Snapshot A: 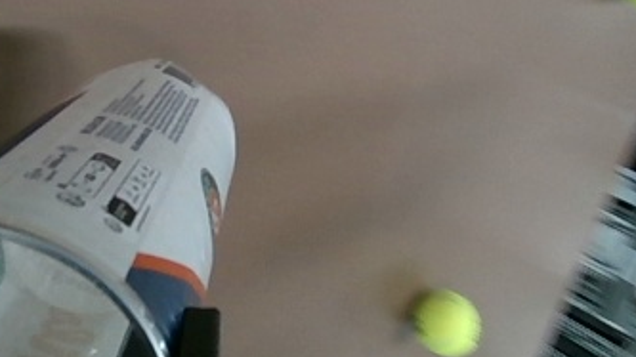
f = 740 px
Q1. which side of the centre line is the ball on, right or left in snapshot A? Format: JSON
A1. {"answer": "right"}

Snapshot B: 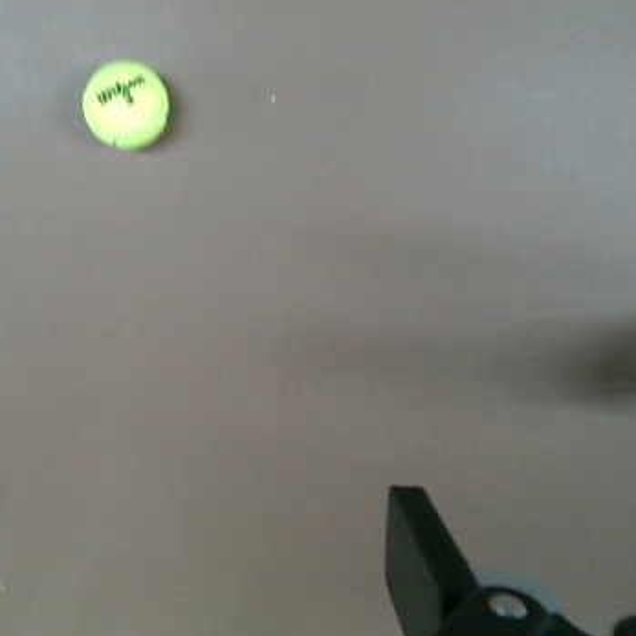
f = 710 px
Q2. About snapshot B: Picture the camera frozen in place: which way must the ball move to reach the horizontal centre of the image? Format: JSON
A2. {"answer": "right"}

